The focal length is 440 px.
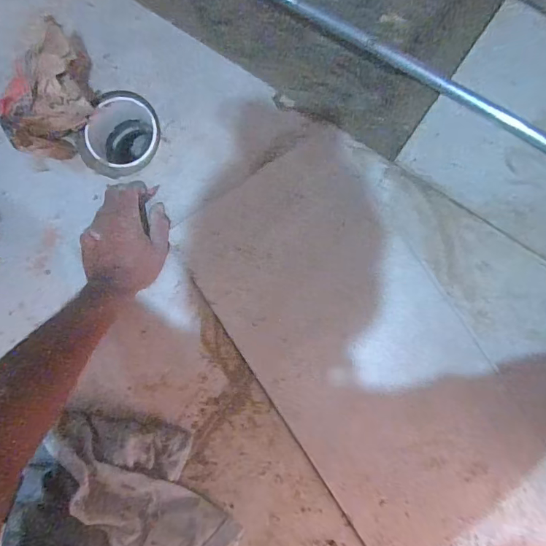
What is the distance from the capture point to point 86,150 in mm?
520

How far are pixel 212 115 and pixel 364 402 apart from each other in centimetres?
39.0

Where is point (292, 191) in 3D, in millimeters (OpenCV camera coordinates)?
(21, -97, 527)

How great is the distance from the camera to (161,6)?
60.9cm

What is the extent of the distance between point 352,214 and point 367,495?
1.084 feet

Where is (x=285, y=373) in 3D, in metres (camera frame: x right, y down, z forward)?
(0.013, 0.120, 0.532)

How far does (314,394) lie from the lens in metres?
0.532

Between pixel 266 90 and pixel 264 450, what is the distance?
1.453 feet

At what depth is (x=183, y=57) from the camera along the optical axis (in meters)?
0.540

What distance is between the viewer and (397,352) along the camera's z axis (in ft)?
1.735

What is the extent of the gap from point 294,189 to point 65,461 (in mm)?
417

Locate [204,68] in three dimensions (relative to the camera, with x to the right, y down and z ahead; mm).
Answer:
(-88, -257, 539)

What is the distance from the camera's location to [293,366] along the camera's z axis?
531 mm

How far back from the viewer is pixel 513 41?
55.6 cm

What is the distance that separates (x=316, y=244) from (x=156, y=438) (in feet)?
0.999

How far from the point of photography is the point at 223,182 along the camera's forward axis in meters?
0.530

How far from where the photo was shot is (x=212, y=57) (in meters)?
0.539

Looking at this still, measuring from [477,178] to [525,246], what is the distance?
9.6 cm
